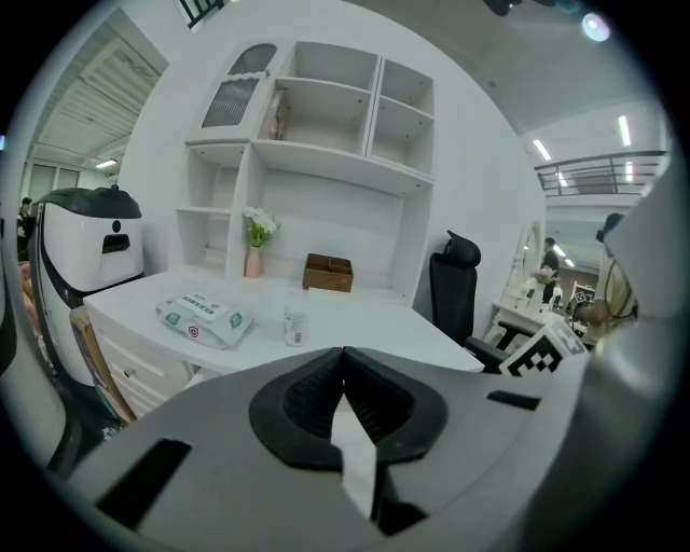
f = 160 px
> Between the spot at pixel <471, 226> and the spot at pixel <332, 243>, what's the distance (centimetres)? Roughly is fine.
90 centimeters.
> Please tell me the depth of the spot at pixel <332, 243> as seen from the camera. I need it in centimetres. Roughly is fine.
77 centimeters.
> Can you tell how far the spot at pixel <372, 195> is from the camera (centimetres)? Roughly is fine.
74 centimeters.
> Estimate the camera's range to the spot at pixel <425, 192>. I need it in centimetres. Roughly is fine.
59 centimeters.
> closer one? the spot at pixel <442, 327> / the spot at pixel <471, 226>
The spot at pixel <442, 327>.
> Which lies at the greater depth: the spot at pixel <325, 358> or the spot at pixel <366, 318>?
The spot at pixel <366, 318>.
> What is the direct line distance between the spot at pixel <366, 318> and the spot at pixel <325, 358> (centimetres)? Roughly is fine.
38 centimeters.
